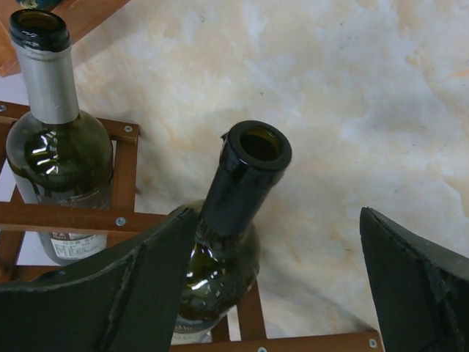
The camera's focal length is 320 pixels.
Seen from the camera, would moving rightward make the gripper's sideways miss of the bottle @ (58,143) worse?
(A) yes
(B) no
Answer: (A) yes
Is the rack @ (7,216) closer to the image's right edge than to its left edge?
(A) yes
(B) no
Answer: (B) no
